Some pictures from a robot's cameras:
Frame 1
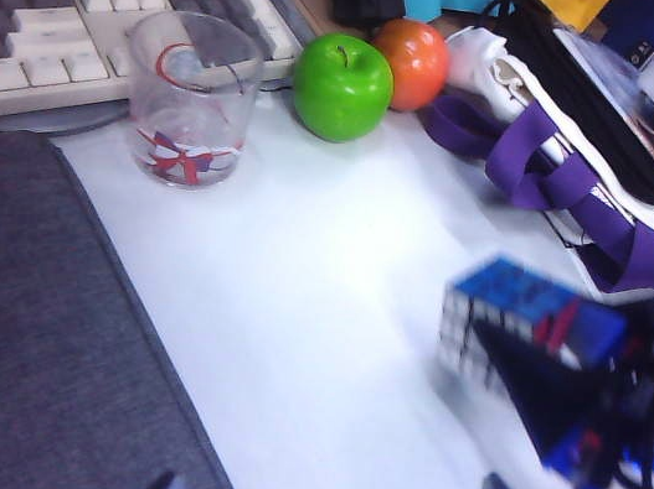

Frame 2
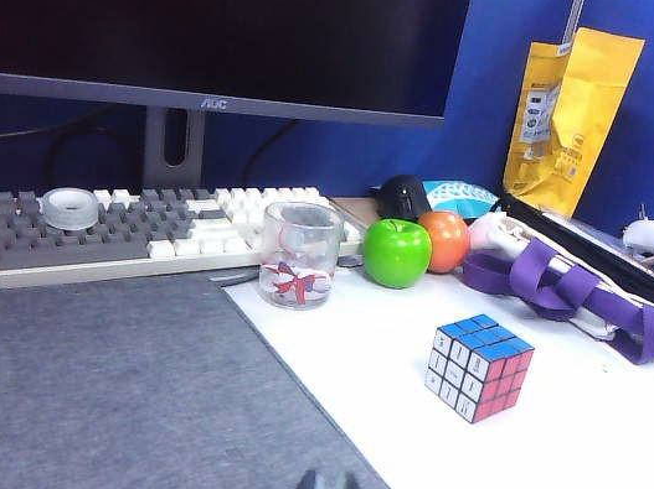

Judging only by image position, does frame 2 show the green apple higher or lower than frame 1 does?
lower

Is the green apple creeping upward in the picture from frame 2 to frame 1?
yes

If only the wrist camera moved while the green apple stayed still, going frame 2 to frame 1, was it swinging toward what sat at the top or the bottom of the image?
the bottom

